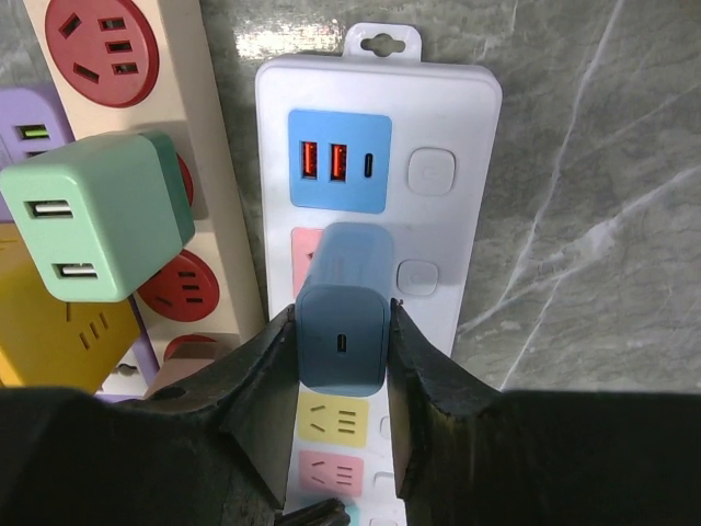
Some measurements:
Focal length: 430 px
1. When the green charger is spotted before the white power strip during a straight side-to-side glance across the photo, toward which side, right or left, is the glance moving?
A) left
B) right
B
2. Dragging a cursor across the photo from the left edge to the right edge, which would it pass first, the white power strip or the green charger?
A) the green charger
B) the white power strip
A
